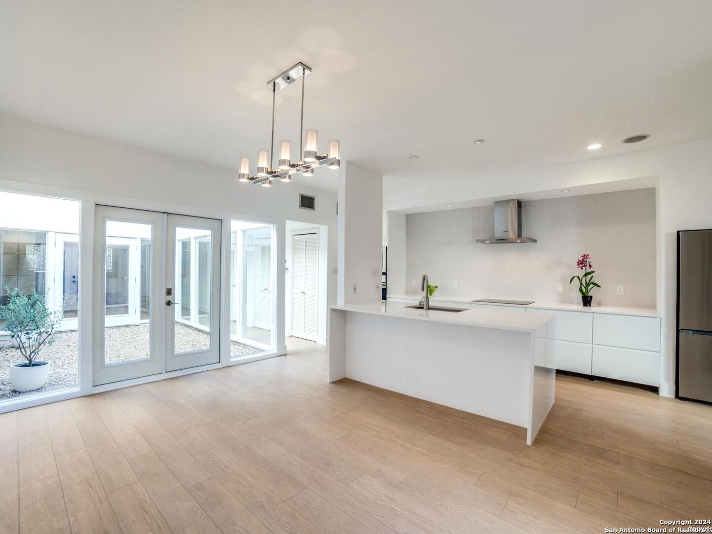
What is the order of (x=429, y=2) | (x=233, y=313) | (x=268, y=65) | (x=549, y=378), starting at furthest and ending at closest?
(x=233, y=313) → (x=549, y=378) → (x=268, y=65) → (x=429, y=2)

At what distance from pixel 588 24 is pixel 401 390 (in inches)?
133

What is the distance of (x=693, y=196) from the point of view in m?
3.47

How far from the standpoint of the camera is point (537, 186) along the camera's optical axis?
4.45 metres

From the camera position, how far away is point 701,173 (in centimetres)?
343

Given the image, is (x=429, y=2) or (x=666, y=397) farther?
(x=666, y=397)

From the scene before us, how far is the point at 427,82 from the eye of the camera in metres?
2.47

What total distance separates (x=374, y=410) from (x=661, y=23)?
3.44m

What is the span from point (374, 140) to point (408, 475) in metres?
3.03

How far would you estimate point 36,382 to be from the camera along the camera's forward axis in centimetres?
345

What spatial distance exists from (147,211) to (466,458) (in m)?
4.18

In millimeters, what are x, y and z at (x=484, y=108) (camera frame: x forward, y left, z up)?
(2859, -1102, 1358)

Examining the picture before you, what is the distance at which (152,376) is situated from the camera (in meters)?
4.05

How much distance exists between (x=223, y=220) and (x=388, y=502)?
153 inches

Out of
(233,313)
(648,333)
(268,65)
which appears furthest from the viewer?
(233,313)

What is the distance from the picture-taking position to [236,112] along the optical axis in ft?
9.72

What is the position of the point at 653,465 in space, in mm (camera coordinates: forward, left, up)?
(2340, -2088, -1389)

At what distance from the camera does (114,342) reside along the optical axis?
3.80m

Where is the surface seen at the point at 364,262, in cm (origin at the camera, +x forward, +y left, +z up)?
(443, -11, 6)

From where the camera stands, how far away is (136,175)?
151 inches

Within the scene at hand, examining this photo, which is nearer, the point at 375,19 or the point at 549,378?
the point at 375,19

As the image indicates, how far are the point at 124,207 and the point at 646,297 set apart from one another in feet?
21.1
